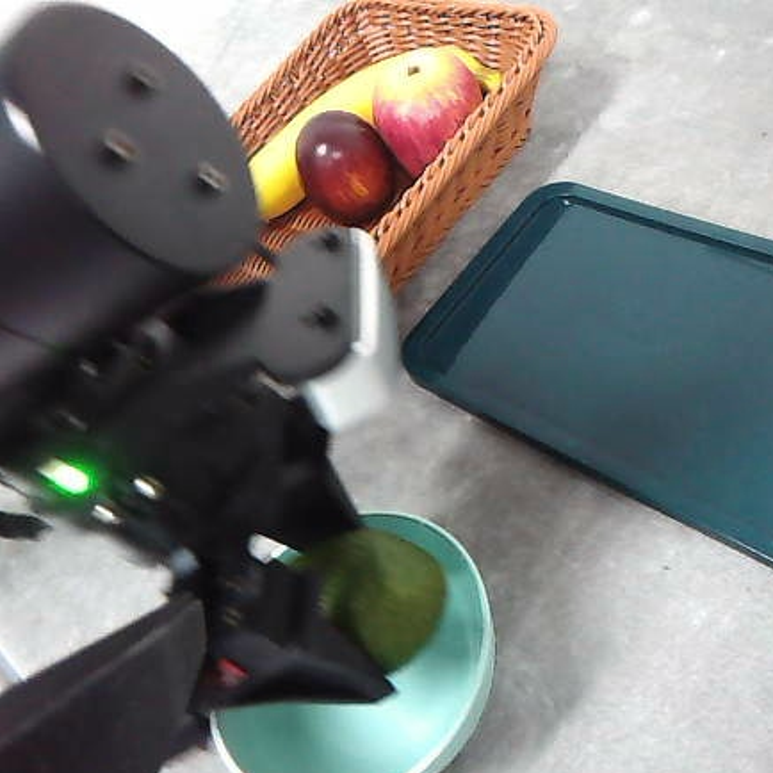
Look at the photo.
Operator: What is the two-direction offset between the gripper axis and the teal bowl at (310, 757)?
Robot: left 7.4 cm; down 16.7 cm
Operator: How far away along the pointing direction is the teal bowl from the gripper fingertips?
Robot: 14.6 cm
